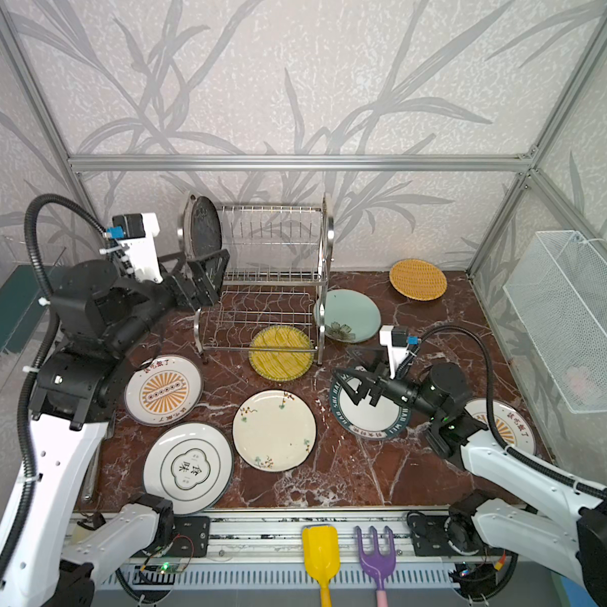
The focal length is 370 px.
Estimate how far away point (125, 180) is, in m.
1.025
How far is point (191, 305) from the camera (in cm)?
50.0
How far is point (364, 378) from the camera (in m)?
0.658
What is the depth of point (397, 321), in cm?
111.9
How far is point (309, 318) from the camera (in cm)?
108.7
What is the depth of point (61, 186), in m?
0.977
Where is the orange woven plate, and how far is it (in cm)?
(420, 281), 121.5 cm
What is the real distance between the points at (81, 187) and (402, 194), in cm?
89.7
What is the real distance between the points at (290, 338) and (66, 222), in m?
0.684
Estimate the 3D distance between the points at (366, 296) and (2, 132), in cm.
98.5
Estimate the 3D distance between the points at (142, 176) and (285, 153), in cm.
39.7
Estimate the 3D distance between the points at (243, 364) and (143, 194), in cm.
55.7
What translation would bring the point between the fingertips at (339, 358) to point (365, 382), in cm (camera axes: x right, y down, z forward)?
3.1, 3.0, -8.8
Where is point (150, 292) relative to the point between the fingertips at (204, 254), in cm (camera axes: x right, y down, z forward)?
-5.2, 6.2, -9.1
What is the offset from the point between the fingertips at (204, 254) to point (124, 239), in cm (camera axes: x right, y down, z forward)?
-7.9, -0.4, -10.7
